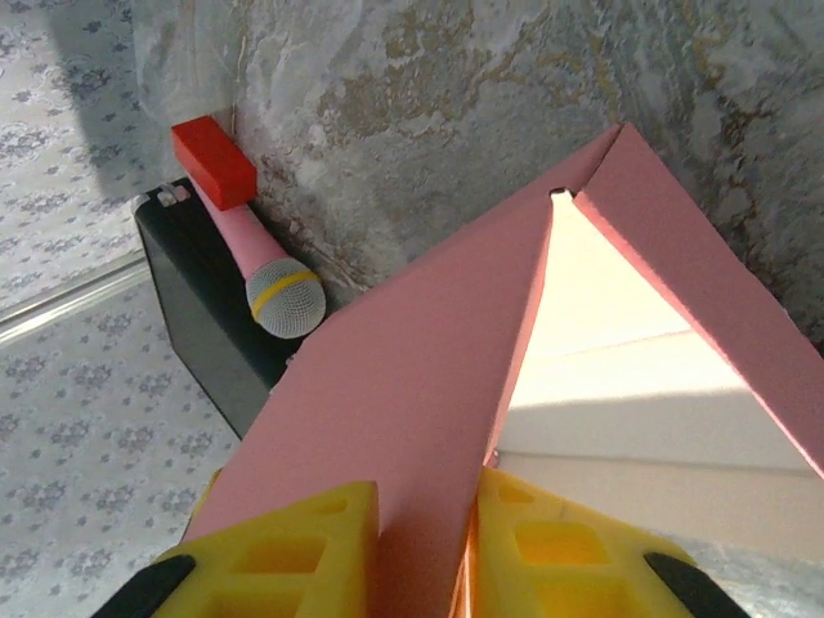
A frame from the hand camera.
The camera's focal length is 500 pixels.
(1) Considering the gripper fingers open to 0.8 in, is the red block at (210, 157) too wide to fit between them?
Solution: yep
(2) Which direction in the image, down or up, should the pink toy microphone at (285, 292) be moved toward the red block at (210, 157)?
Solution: up
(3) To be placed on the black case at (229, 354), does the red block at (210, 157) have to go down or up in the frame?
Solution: down
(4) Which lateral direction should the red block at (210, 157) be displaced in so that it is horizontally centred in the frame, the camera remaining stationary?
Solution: right
